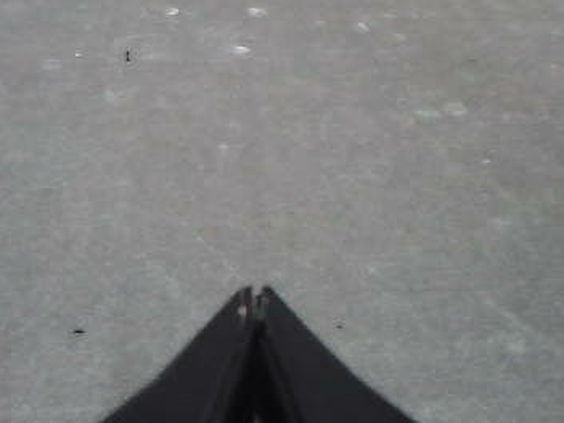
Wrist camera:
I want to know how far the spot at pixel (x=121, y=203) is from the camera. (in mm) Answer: Roughly 347 mm.
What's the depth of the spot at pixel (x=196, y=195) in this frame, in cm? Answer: Maybe 35.6 cm.
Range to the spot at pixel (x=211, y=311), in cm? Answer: 29.5 cm or so.
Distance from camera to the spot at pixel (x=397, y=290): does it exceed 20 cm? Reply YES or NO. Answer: YES
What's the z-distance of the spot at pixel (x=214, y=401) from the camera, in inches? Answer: Maybe 3.6 in.
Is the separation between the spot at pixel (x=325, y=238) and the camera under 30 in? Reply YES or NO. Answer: YES
